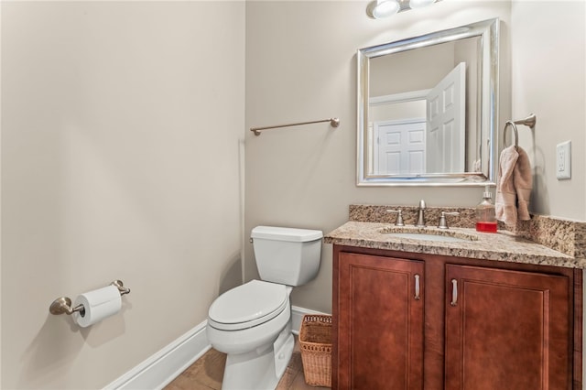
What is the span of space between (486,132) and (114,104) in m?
1.83

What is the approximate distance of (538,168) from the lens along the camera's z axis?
42.6 inches

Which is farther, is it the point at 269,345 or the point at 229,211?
the point at 229,211

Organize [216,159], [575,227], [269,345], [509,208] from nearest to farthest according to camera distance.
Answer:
[575,227] < [509,208] < [269,345] < [216,159]

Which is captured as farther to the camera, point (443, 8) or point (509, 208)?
point (443, 8)

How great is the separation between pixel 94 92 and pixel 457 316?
1658mm

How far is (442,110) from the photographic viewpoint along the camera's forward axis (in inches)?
56.9

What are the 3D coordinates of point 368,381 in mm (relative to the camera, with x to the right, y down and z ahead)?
(313, 773, 1050)

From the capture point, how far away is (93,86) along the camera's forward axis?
1.04m

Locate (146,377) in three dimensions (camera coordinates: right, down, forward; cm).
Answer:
(-72, 89, 124)

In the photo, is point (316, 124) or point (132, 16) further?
point (316, 124)

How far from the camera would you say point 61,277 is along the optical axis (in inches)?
37.7

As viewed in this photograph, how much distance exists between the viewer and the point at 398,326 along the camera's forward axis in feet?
3.26

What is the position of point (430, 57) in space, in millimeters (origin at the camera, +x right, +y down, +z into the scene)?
(795, -795, 1460)

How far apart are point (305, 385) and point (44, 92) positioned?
5.65ft

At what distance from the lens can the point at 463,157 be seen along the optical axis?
1403 millimetres

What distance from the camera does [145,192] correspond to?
125cm

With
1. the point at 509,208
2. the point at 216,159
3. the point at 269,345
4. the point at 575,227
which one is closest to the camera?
the point at 575,227

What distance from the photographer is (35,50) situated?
2.89 feet

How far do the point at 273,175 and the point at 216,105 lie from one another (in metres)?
0.60

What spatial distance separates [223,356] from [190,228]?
815 mm

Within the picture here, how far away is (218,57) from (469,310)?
6.31 ft

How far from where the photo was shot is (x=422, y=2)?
1382 mm
